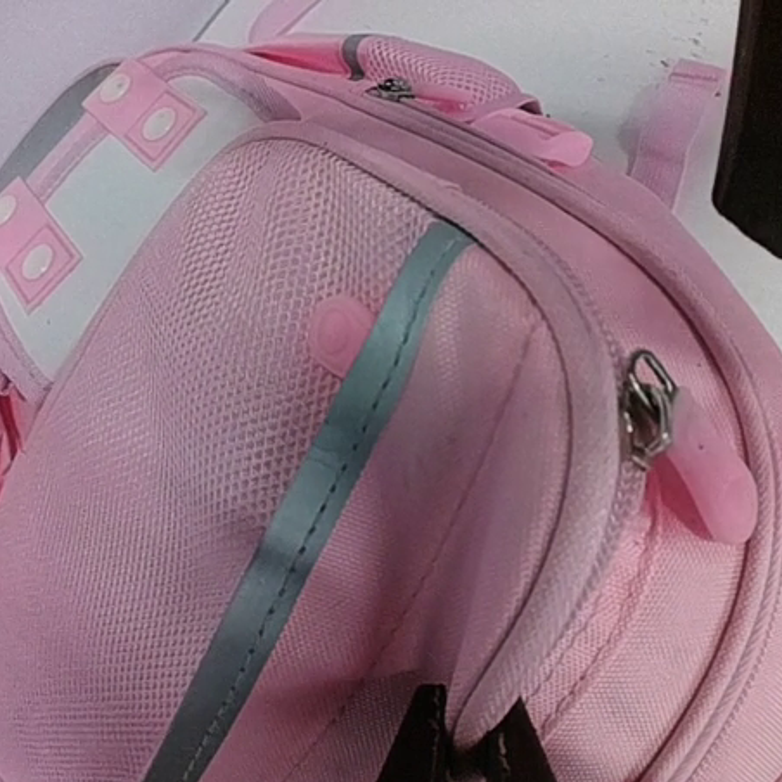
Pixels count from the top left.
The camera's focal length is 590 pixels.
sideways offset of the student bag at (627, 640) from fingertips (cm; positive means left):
-2.4
